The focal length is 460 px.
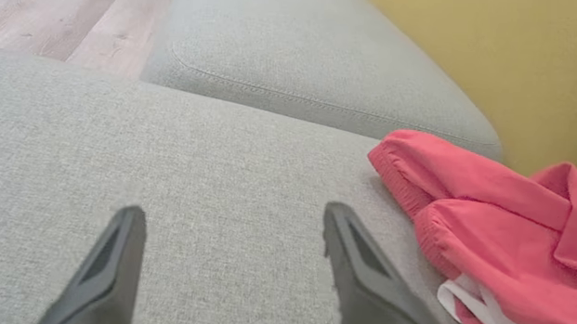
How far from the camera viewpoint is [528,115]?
0.78 m

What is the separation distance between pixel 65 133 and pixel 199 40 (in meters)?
0.38

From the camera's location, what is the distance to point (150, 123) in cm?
35.6

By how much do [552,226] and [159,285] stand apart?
0.747 feet

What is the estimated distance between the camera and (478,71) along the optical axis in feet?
3.02

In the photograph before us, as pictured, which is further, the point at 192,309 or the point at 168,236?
the point at 168,236

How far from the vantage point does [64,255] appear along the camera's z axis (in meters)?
0.22

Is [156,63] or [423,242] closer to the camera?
[423,242]

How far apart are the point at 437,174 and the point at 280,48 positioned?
42.2cm

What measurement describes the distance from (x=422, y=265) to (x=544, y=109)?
1.832 ft

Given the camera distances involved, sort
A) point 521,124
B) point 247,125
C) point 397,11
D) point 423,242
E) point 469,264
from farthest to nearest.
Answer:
point 397,11 > point 521,124 > point 247,125 > point 423,242 > point 469,264

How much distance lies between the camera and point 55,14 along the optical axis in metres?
1.47

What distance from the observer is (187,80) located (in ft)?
1.96

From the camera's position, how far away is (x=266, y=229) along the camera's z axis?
0.28m

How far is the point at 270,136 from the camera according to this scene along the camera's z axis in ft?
1.33

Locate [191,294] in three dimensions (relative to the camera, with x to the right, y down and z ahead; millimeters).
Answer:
(-49, 68, 224)

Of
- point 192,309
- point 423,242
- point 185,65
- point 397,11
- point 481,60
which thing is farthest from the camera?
point 397,11

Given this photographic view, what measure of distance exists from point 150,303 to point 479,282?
164 mm

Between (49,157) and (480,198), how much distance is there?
274 millimetres

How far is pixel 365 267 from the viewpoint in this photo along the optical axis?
3.37 inches

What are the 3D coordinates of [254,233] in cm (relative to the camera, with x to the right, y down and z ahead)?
(-2.1, 4.4, 27.7)

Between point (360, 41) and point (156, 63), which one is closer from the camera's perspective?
point (156, 63)

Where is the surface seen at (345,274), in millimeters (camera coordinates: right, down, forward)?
(11, 22, 89)
